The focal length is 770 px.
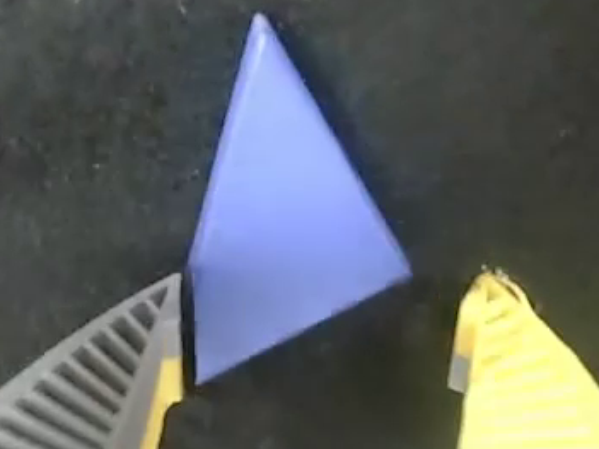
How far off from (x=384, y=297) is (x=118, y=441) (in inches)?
2.34

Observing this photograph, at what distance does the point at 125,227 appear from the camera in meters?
0.127

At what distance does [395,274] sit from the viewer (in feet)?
0.449

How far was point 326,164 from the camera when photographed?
127 mm

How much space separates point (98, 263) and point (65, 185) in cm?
1.5

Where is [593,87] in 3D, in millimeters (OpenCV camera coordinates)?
(47, -22, 129)

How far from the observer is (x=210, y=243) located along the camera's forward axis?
0.130 meters

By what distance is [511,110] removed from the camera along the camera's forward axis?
0.128 metres

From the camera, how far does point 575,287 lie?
142mm

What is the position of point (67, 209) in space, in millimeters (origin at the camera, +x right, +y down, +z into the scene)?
(-38, -2, 124)

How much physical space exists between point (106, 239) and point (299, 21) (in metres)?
0.047

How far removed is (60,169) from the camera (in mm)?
121

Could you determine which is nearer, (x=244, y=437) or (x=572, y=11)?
(x=572, y=11)

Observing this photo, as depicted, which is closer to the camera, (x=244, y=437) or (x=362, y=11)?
(x=362, y=11)

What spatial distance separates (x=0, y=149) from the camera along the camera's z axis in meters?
0.118

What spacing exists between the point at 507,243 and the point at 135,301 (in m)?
0.064

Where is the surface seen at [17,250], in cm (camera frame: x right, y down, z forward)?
(-4.7, 0.4, 12.6)

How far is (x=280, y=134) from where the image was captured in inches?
4.86

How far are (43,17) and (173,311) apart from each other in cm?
4.8

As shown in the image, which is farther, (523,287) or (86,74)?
(523,287)

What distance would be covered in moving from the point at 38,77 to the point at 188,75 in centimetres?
2.3
